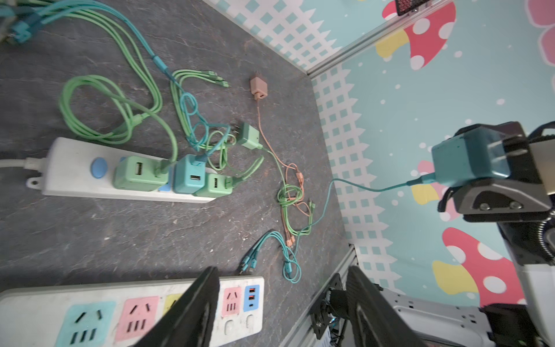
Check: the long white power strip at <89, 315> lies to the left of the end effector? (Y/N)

Y

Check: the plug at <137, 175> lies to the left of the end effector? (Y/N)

Y

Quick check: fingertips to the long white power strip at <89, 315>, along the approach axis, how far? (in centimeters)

To be level with the long white power strip at <89, 315>, the gripper must still advance 4.5 centimeters.

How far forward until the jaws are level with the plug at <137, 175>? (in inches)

Along where the gripper points, the separation between its tips and the plug at <137, 175> is 4.5 inches.

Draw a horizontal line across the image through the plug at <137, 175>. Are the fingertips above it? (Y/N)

N.

